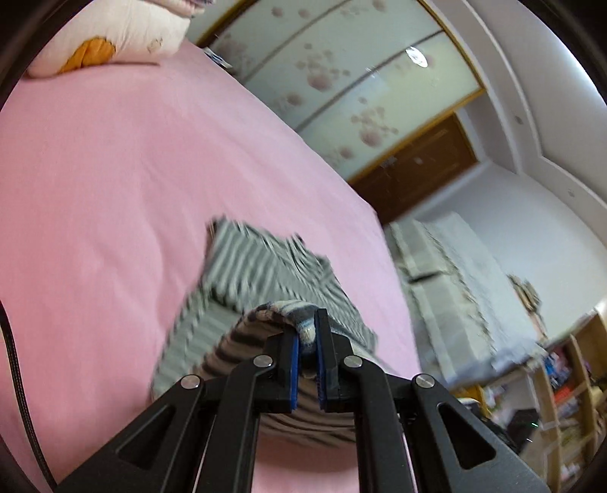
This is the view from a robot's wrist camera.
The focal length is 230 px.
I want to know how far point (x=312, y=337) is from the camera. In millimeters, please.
100 mm.
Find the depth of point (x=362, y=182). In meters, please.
Maybe 2.728 m.
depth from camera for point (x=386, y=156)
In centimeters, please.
Approximately 196.0 cm.
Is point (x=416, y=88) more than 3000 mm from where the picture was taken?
nope
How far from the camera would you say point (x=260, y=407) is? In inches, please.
It's roughly 2.6 in from the lens.
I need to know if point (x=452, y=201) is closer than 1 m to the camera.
nope
